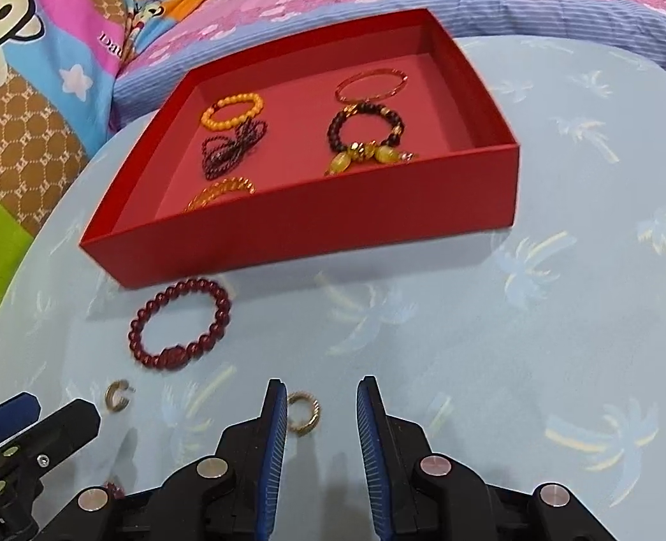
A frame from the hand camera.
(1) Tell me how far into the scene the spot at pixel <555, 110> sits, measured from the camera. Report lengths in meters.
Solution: 0.23 meters
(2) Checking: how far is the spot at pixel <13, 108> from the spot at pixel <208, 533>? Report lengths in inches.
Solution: 20 inches
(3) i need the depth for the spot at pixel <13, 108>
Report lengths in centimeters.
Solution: 32 centimeters
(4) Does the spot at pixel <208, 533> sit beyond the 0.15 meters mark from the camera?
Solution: no
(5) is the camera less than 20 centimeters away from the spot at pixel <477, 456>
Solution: yes
